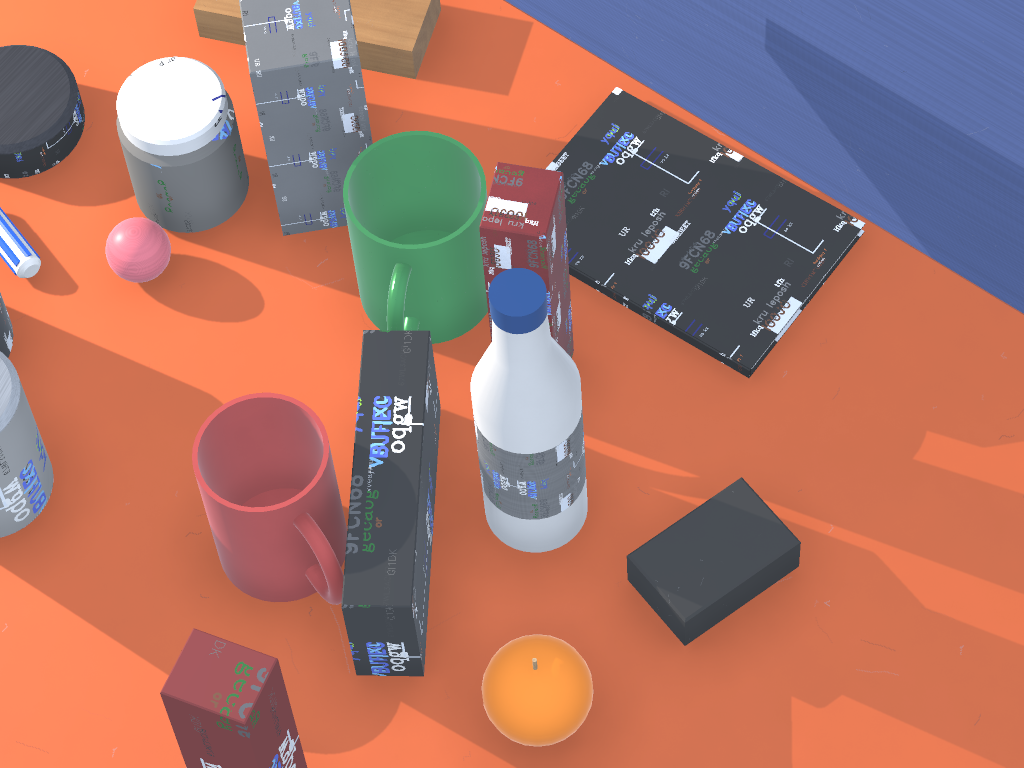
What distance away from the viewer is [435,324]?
174.8cm

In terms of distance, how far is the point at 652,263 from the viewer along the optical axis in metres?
1.777

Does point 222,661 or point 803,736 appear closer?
point 222,661

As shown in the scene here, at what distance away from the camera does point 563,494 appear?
164.2 cm

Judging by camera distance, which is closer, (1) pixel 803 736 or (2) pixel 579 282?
(1) pixel 803 736

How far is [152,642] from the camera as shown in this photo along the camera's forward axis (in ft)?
5.487

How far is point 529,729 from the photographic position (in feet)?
5.216

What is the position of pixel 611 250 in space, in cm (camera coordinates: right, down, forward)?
(6.1, -8.1, 178.4)

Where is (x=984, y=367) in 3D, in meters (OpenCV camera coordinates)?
(0.281, -0.010, 1.739)

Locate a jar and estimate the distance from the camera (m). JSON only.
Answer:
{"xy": [182, 144], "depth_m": 1.737}

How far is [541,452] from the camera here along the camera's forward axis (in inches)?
62.67

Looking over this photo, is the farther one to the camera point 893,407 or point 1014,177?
point 1014,177

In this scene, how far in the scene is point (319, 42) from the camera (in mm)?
1679

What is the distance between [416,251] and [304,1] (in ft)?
0.525

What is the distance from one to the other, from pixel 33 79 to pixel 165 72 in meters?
0.122

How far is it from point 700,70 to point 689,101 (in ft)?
0.170

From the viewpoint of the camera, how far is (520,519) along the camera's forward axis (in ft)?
5.438

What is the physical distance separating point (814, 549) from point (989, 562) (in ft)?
0.327

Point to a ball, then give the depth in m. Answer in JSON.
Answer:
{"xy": [138, 249], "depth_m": 1.769}
